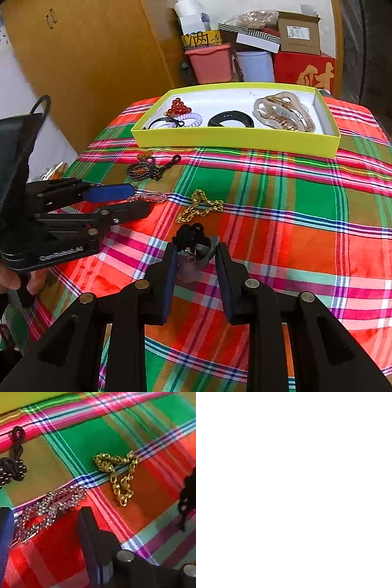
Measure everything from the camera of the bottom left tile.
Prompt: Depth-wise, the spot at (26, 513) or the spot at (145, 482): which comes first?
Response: The spot at (26, 513)

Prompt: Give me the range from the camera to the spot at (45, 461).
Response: 151 mm

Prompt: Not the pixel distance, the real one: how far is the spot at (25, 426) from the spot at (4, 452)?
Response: 29 mm

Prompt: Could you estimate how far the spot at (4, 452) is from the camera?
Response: 146 mm

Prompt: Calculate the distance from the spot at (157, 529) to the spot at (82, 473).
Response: 65 mm

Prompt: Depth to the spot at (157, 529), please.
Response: 149 mm

